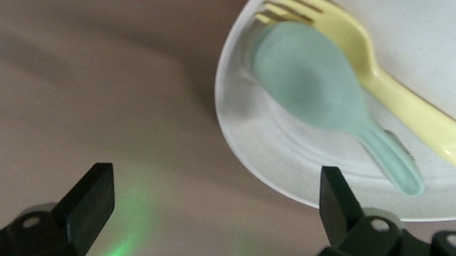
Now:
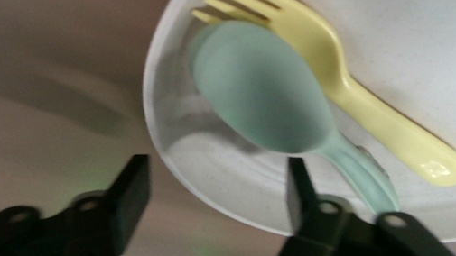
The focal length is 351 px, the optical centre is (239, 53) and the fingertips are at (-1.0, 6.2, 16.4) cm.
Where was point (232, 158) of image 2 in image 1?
[278, 138]
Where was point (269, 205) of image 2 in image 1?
[308, 183]
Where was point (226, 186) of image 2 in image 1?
[272, 163]
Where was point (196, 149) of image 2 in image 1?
[249, 129]
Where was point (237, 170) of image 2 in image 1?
[282, 150]
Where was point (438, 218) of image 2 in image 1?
out of view
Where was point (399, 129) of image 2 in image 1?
[422, 113]
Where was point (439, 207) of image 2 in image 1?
out of view
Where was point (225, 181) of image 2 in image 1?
[272, 159]
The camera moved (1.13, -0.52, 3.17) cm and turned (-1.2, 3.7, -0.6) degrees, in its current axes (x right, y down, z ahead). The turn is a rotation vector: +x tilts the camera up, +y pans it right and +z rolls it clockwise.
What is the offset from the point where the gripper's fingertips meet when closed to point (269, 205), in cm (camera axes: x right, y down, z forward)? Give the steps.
In image 1: (308, 183)
Lens distortion: small
Corrected for the turn = (308, 183) rotated by (1.2, -3.7, 0.6) degrees = (283, 174)
Shift in y = 174 - 205 = -31 px
Pixels from centre = 174 - 53 = 121 px
Depth = (focal length · move down - pixels from centre · move ahead) / shift = (351 · (-0.52) - 121 · 3.17) / (-31) = (-182.52 - 383.57) / (-31) = -566.09 / (-31) = 18.3 cm
Right of the camera = (x - centre x) · depth / focal length = (269 - 239) · 18.3 / 351 = 1.6 cm
Down from the camera = (y - centre y) · depth / focal length = (205 - 53) · 18.3 / 351 = 7.9 cm
From the fingertips = (right, down, depth) - fingertips = (1.6, 7.9, 18.3) - (-1.0, 6.2, 16.4) = (2.6, 1.7, 1.9) cm
Is that point where the fingertips would close? no
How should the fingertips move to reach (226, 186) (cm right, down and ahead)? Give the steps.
In image 1: (272, 163)
Lens distortion: small
Corrected for the turn = (272, 163) rotated by (1.2, -3.7, 0.6) degrees = (248, 155)
Shift in y = 155 - 186 = -31 px
Pixels from centre = 155 - 53 = 102 px
Depth = (focal length · move down - pixels from centre · move ahead) / shift = (351 · (-0.52) - 102 · 3.17) / (-31) = (-182.52 - 323.34) / (-31) = -505.86 / (-31) = 16.3 cm
Right of the camera = (x - centre x) · depth / focal length = (226 - 239) · 16.3 / 351 = -0.6 cm
Down from the camera = (y - centre y) · depth / focal length = (186 - 53) · 16.3 / 351 = 6.2 cm
From the fingertips = (right, down, depth) - fingertips = (-0.6, 6.2, 16.3) - (-1.0, 6.2, 16.4) = (0.4, 0.0, -0.1) cm
Is that point where the fingertips would close? yes
